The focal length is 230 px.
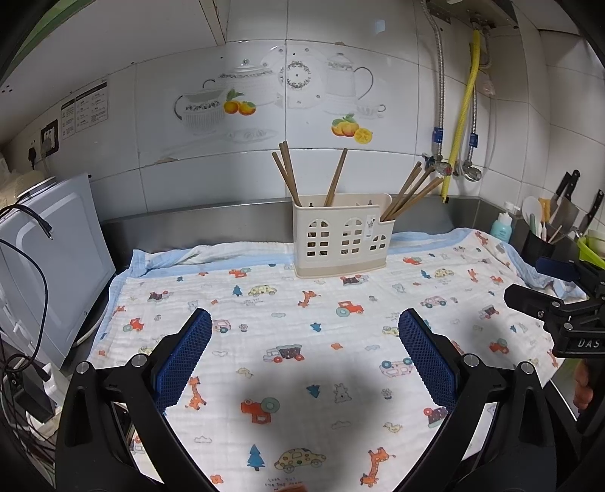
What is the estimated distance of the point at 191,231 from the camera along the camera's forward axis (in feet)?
1.531

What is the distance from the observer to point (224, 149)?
16.99 inches

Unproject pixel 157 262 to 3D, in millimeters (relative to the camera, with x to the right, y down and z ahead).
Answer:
(-328, 39, 444)

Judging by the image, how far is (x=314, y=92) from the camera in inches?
16.17

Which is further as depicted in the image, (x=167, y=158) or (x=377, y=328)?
(x=167, y=158)

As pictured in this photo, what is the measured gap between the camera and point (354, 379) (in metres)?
0.254

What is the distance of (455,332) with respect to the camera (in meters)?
0.303

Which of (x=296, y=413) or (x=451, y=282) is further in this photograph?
(x=451, y=282)

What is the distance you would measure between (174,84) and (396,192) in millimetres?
584

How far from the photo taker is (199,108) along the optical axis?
1.233ft

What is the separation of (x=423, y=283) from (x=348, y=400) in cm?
28.5

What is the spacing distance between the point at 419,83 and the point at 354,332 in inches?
23.02

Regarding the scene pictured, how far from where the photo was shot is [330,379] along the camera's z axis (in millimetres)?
256

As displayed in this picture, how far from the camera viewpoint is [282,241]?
52.5 centimetres

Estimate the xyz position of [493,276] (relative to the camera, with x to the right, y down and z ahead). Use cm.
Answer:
(45.4, 7.7, 42.1)

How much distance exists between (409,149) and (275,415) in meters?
0.606

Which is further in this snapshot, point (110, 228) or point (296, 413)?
point (110, 228)

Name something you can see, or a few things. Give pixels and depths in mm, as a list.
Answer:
- utensil holder (342,237): 409 mm
